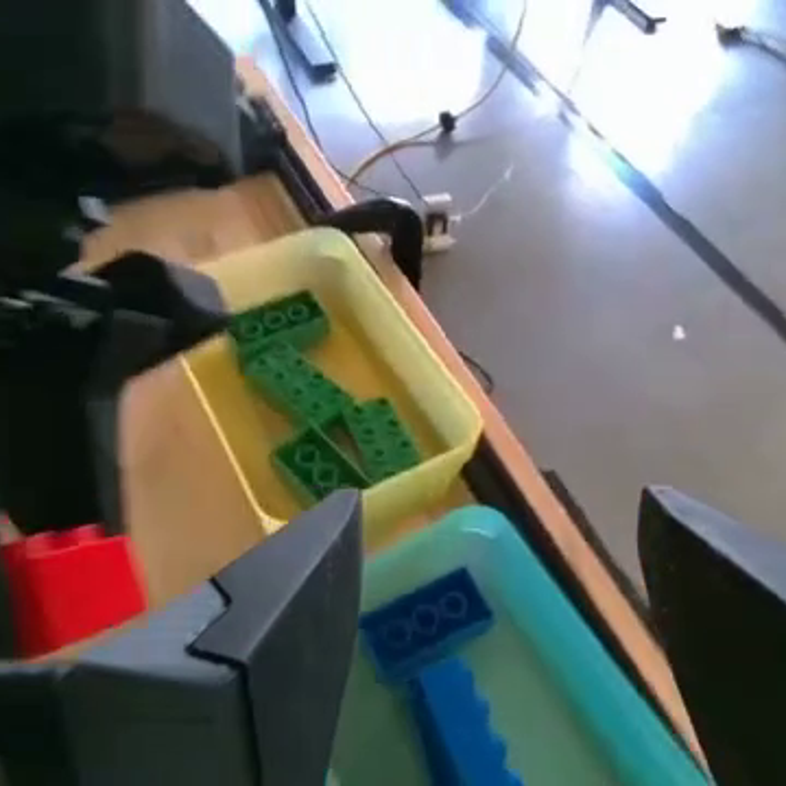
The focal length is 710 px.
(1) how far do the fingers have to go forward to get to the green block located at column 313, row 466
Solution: ~265 millimetres
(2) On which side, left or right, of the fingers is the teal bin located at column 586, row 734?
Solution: right
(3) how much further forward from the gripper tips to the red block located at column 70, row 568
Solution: ~39 millimetres
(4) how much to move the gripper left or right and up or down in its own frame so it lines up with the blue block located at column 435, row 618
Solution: 14 millimetres to the left / 175 millimetres down
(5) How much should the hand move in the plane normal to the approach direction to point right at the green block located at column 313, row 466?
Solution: 84 millimetres to the left / 123 millimetres down
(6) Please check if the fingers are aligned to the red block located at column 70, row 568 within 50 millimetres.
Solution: nope
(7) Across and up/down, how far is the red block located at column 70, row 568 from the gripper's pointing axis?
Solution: 94 millimetres to the left / 37 millimetres down
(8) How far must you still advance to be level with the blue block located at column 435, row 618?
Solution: ~197 millimetres
